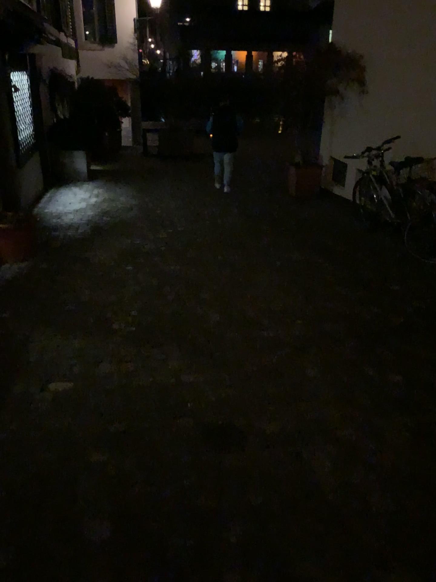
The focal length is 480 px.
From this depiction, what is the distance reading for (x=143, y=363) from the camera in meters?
2.67

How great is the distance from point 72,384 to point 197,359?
695 millimetres

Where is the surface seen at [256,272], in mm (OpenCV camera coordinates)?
(349, -104, 4266)

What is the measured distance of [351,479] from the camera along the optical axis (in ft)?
6.12

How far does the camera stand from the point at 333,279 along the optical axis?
4.20 metres

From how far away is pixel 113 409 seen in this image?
7.37 ft

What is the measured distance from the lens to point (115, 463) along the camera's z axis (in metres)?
1.90

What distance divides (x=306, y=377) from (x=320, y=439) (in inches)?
20.9

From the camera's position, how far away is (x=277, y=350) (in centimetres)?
289

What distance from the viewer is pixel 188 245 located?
16.4 ft

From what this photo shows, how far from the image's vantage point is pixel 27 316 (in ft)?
10.7

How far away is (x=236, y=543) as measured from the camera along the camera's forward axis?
157 centimetres

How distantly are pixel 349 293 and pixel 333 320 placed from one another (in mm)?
622

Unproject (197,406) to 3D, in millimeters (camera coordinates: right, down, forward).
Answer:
(-93, 581, 2295)

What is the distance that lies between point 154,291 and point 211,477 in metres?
2.06

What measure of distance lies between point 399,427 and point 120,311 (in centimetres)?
196

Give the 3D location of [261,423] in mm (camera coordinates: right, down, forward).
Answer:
(200, 626, 2189)
